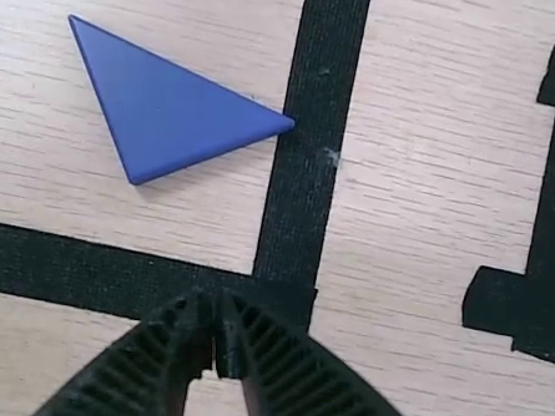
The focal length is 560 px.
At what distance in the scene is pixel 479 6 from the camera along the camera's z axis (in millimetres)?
172

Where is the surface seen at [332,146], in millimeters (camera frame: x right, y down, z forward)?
(16, -18, 164)

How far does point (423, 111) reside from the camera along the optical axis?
168mm

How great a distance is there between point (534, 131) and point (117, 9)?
12.5 cm

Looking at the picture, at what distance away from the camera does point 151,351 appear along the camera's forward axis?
4.21 inches

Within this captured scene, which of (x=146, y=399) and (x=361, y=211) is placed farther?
(x=361, y=211)

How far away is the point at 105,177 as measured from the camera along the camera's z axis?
15.7 centimetres

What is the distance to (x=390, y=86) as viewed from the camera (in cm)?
16.7

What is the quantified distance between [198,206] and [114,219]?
2.4cm

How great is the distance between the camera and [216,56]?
0.162m

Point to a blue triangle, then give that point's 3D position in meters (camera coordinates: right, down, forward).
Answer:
[167,110], at (-0.029, -0.026, 0.151)

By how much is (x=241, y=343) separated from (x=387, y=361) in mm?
65

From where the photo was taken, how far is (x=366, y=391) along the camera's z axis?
0.097 meters

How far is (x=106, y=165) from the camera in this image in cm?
15.7

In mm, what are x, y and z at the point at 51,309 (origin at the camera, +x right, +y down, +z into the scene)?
(-62, 28, 154)

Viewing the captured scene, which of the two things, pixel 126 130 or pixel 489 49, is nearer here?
pixel 126 130

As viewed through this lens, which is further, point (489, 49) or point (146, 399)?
point (489, 49)

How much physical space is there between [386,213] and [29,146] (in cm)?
10.2
